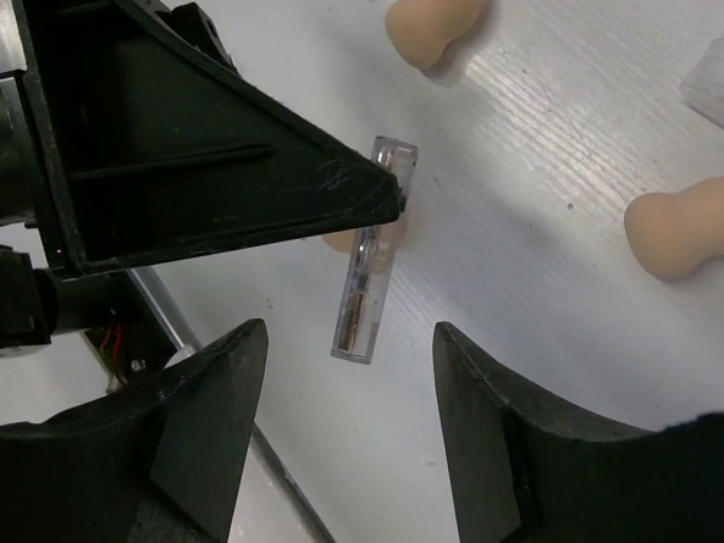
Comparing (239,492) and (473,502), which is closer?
(473,502)

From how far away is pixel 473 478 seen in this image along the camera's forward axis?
0.305 ft

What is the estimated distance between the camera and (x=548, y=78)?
252 mm

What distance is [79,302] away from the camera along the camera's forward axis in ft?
1.366

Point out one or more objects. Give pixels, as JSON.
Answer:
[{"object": "palette", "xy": [374, 253]}]

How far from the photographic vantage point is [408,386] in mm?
309

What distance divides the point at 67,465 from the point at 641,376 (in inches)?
10.08

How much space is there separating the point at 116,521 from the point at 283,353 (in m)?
0.301

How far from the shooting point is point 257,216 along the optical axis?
123mm

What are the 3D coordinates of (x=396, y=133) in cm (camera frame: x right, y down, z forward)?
(2.2, -8.7, 30.1)

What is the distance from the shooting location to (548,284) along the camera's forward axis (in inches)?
10.19

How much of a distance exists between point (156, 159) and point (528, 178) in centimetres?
20.2

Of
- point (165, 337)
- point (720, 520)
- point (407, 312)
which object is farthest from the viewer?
point (165, 337)

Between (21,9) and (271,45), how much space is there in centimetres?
26.6

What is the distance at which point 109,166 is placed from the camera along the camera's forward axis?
0.115m

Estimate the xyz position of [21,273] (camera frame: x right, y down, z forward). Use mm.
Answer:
(-266, 2, 372)

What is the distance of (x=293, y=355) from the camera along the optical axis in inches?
14.10

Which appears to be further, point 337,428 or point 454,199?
point 337,428
